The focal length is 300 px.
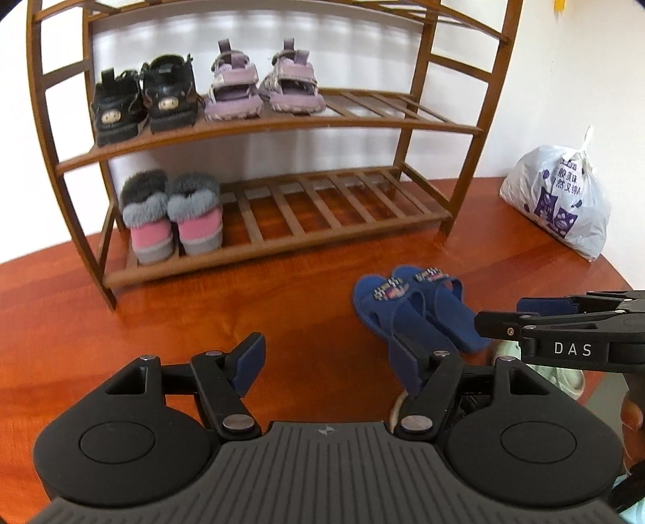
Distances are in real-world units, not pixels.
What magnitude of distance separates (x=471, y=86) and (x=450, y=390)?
85.7 cm

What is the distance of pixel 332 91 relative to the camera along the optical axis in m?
0.527

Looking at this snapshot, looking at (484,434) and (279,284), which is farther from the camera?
(279,284)

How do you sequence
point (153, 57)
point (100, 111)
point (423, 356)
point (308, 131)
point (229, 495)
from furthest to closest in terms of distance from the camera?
point (308, 131)
point (153, 57)
point (100, 111)
point (423, 356)
point (229, 495)

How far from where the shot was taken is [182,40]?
36.0cm

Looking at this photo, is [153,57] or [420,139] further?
[420,139]

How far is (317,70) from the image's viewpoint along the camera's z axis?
504mm

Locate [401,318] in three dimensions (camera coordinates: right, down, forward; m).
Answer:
(0.106, 0.079, 0.435)

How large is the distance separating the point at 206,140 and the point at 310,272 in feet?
1.065

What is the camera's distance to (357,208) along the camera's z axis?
0.576m

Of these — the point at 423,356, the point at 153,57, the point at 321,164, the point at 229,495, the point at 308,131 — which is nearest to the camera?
the point at 229,495

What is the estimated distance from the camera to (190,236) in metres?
0.411

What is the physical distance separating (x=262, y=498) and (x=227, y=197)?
0.621m

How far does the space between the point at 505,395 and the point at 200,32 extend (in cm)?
58.7

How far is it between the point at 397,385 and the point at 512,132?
3.106 ft

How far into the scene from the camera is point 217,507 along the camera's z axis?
35mm

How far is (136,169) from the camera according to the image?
482mm

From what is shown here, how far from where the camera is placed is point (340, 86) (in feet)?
1.789

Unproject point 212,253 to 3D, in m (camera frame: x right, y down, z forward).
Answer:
(-0.179, -0.018, 0.437)

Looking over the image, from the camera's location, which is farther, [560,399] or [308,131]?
[308,131]

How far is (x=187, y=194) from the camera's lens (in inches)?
16.33

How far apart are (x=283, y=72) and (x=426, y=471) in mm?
408

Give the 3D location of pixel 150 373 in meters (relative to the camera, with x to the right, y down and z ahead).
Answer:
(-0.055, 0.034, 0.077)
